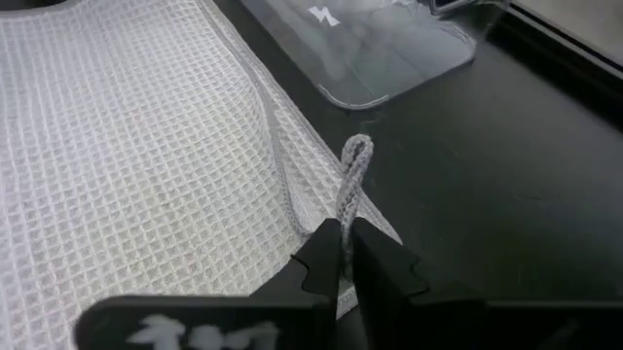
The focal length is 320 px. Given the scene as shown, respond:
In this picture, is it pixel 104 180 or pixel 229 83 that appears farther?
pixel 229 83

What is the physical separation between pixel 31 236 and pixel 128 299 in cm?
20.5

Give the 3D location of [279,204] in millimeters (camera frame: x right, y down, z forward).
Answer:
(-20, 17, 194)

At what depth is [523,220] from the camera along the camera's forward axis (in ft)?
0.619

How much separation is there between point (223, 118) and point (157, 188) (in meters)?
0.068

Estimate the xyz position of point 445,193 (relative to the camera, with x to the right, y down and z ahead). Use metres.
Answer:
(0.083, 0.011, 0.198)

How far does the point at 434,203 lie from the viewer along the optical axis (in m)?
0.194

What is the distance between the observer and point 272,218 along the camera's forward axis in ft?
0.619

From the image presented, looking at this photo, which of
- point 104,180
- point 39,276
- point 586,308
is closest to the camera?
point 586,308

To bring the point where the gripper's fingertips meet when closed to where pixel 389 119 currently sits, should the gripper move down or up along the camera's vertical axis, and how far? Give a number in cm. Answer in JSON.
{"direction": "up", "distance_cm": 6.1}

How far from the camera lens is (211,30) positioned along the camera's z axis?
0.935 ft

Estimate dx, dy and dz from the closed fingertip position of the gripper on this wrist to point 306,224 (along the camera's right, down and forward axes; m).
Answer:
(-0.015, 0.009, 0.078)

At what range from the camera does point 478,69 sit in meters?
0.259

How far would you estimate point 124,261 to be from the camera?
0.571 ft

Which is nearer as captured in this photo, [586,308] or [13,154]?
[586,308]

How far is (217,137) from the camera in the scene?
0.223 metres

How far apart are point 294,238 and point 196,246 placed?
56mm

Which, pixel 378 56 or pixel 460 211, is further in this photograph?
pixel 378 56

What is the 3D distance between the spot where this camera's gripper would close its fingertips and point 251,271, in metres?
0.084

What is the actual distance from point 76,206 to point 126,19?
197 mm

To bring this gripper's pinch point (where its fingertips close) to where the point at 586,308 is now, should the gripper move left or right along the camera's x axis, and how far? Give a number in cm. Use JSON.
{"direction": "right", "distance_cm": 1.9}

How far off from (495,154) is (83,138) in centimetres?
28.6

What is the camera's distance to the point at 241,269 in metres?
0.173

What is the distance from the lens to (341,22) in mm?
289

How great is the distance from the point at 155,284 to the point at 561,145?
0.904 ft

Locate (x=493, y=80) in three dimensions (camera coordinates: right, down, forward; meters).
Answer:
(0.146, -0.079, 0.253)

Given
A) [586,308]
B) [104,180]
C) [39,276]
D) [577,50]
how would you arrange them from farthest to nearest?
[577,50] > [104,180] > [39,276] > [586,308]
